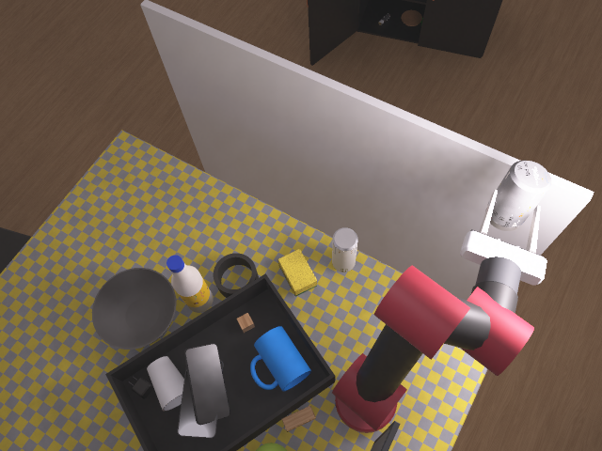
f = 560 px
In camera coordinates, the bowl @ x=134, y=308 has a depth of 1.3 metres.
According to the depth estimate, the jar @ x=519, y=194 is 1.0 metres from the camera.
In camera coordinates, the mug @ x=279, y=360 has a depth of 1.1 metres.
